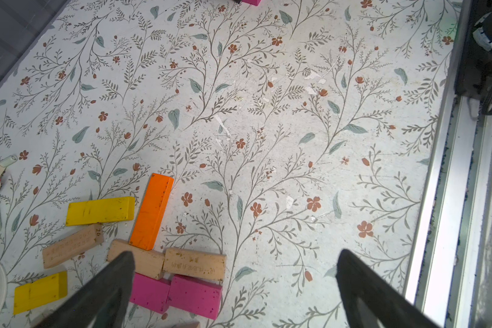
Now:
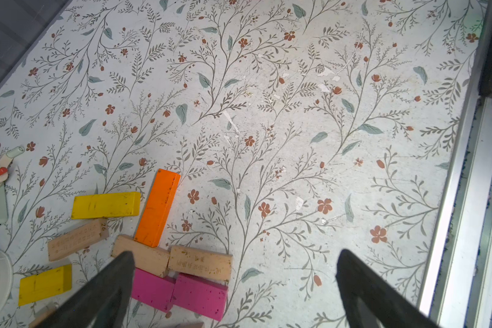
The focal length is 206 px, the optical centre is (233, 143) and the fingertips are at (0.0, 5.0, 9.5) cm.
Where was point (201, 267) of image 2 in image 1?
[195, 267]
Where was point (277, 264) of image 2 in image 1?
[269, 262]
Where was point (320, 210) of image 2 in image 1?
[309, 208]
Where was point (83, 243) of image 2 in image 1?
[78, 249]
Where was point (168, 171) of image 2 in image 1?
[161, 175]
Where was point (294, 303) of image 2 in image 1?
[287, 298]
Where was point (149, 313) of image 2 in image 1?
[145, 315]
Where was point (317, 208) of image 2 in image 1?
[307, 206]
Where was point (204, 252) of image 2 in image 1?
[198, 253]
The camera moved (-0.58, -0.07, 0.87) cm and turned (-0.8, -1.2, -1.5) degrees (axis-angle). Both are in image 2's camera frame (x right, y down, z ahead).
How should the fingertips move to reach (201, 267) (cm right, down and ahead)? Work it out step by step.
In image 1: (195, 267)
Lens distortion: small
With the camera's turn undone = (195, 267) rotated by (0.8, 1.2, 1.5) degrees = (197, 262)
Parallax in y = 262 - 267 = -5 px, too small to triangulate
Depth by eye ≈ 23.9 cm
Right of the camera ≈ -3.8 cm
Down from the camera ≈ 13.4 cm
From the fingertips = (right, down, depth) - fingertips = (-3.8, 13.4, 23.9) - (0.0, 5.0, 9.5) = (-3.8, 8.4, 14.4) cm
Between the fingers? no
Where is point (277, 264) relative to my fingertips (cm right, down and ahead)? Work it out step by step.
In image 1: (269, 262)
Lens distortion: small
With the camera's turn undone = (269, 262) rotated by (0.8, 1.2, 1.5) degrees = (270, 260)
Parallax in x = 270 - 277 = -7 px, too small to triangulate
Depth by eye ≈ 24.1 cm
Right of the camera ≈ 5.1 cm
Down from the camera ≈ 13.3 cm
From the fingertips = (right, down, depth) - fingertips = (5.1, 13.3, 24.1) - (0.0, 5.0, 9.5) = (5.1, 8.3, 14.6) cm
Between the fingers? no
